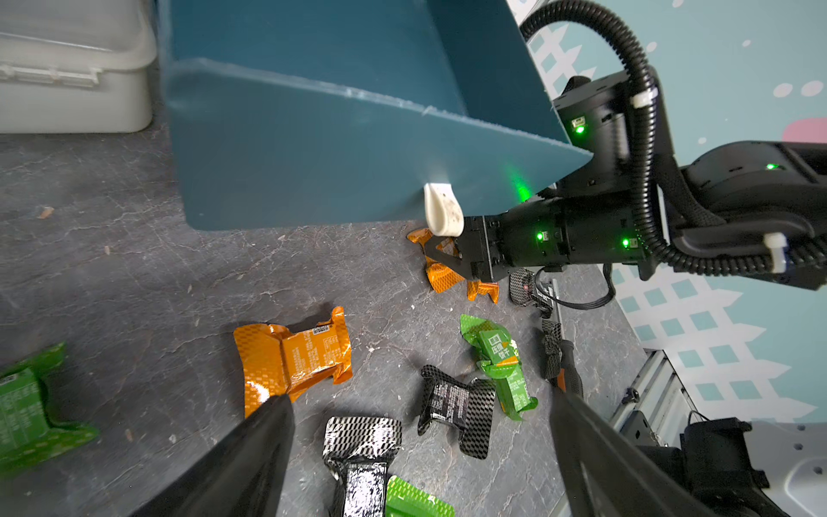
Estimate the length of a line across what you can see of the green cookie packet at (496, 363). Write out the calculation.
Physical size ≈ 4.3 cm
Edges: (483, 371), (518, 353)
Apparent size = √((518 - 483)² + (371 - 353)²) = 39 px
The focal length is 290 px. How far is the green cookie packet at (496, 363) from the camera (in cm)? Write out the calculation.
Depth = focal length × physical size / apparent size = 290 × 4.3 / 39 = 32.0 cm
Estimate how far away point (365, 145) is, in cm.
8.6
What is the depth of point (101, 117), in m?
0.21
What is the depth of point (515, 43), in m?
0.20
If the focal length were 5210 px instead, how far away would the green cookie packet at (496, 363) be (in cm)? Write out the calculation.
Depth = focal length × physical size / apparent size = 5210 × 4.3 / 39 = 574.4 cm
